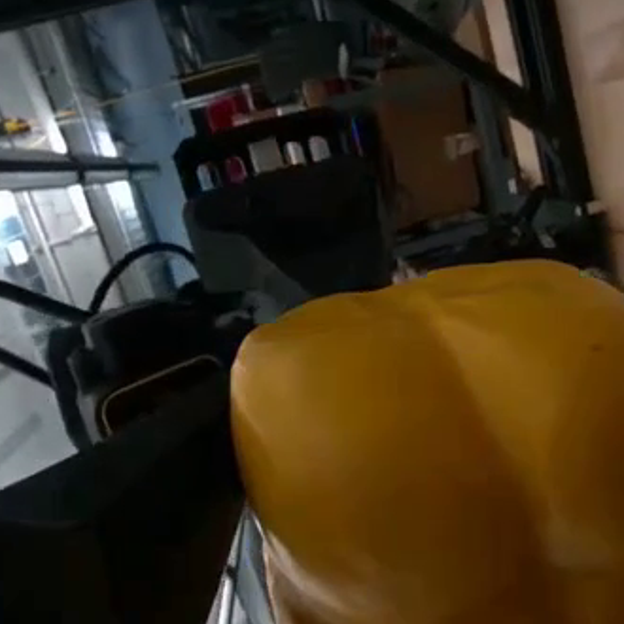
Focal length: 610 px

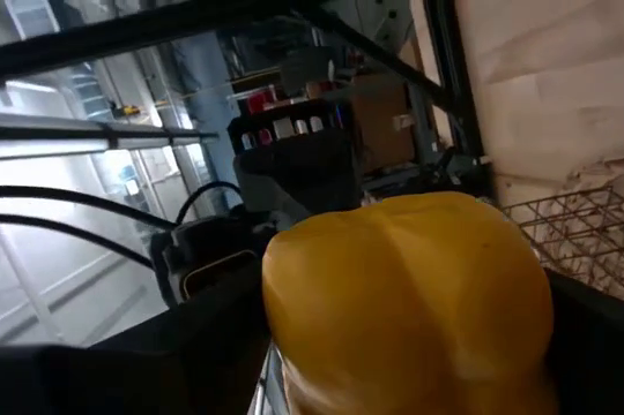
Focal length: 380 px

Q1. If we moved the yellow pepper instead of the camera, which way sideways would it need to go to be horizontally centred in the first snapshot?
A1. Left.

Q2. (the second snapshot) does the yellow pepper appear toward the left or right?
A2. Right.

